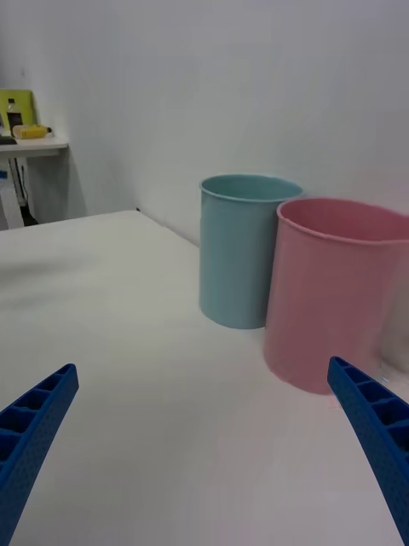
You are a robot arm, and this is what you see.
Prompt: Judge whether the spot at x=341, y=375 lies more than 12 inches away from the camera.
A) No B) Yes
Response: A

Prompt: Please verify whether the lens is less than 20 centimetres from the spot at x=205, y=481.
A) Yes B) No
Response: B

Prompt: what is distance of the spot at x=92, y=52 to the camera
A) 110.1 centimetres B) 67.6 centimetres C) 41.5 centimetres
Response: A

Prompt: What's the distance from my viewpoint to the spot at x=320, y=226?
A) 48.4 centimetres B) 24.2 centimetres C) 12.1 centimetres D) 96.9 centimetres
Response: A

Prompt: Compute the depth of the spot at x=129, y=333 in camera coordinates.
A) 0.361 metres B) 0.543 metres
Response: B

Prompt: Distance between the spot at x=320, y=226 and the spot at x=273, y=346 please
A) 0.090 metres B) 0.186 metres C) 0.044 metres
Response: B

